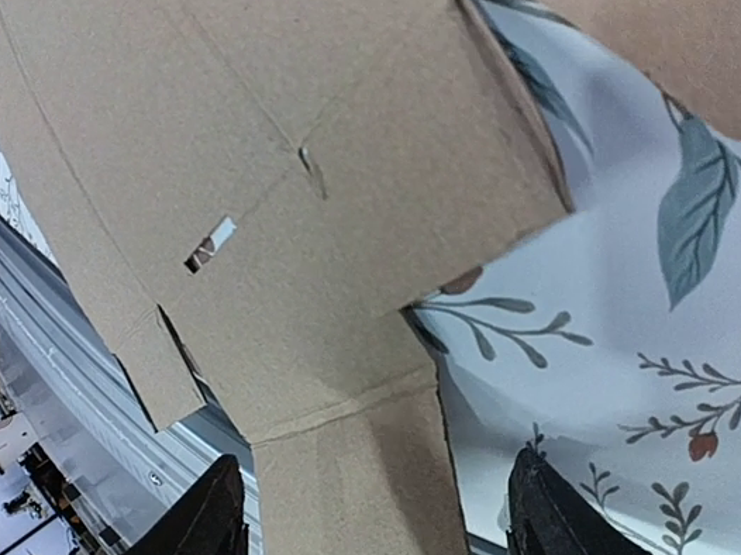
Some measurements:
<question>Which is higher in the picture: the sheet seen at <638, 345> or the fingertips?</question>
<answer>the sheet seen at <638, 345></answer>
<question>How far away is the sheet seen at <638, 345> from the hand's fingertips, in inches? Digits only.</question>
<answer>2.3</answer>
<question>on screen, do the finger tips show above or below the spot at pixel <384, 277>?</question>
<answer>below</answer>
